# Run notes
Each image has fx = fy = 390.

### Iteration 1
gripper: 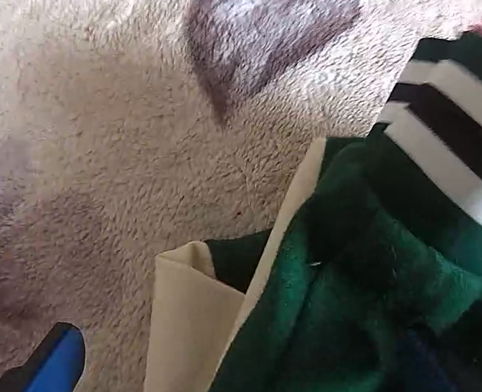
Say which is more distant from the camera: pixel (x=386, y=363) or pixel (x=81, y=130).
pixel (x=81, y=130)
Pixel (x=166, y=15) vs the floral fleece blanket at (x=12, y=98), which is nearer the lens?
the floral fleece blanket at (x=12, y=98)
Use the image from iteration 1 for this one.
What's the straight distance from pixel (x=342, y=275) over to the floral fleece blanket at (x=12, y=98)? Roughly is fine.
approx. 8 inches
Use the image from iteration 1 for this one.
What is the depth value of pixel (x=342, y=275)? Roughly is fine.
approx. 4 inches

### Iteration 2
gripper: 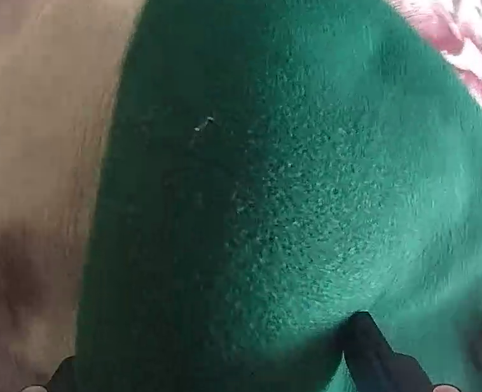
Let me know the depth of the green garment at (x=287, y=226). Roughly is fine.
approx. 4 inches
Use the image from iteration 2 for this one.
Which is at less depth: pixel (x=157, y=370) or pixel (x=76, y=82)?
pixel (x=157, y=370)
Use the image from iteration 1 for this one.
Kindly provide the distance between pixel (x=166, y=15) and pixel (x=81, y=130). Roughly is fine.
approx. 4 inches
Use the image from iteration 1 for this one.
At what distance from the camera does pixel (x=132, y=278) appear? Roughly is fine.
approx. 7 inches
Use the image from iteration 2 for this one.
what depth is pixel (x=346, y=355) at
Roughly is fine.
approx. 4 inches
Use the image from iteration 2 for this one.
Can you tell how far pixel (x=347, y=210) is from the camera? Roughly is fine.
approx. 4 inches
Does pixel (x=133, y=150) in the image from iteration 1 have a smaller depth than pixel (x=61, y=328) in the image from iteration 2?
no
